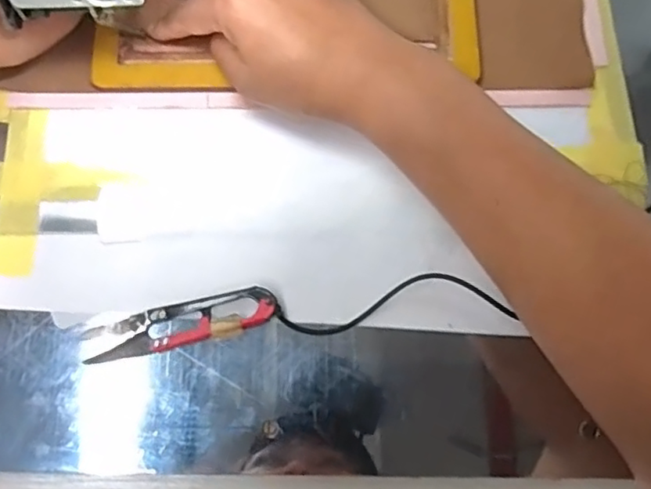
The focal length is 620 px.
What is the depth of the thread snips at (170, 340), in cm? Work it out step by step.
Endpoints: (84, 359), (276, 312)
Real size: about 10.5 cm
Size in the image = sqrt((276 - 84)^2 + (359 - 312)^2) = 198 px
Distance from the camera = focal length * real size / size in the image = 620 * 10.5 / 198 = 32.9 cm
